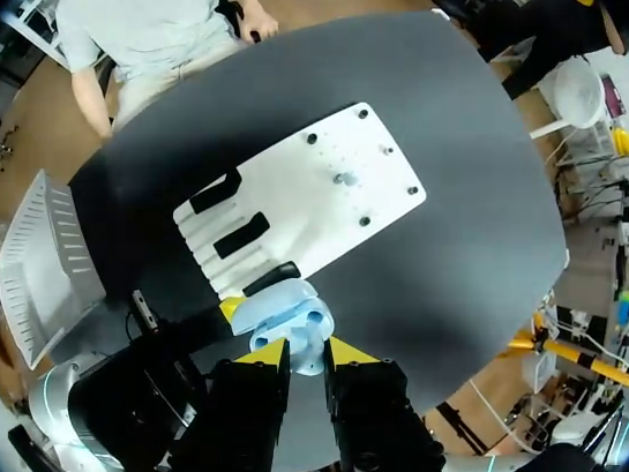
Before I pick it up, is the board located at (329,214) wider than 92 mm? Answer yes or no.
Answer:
yes
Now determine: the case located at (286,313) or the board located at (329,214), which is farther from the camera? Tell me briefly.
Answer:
My answer is the board.
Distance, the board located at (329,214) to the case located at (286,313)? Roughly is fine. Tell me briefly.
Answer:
approx 185 mm
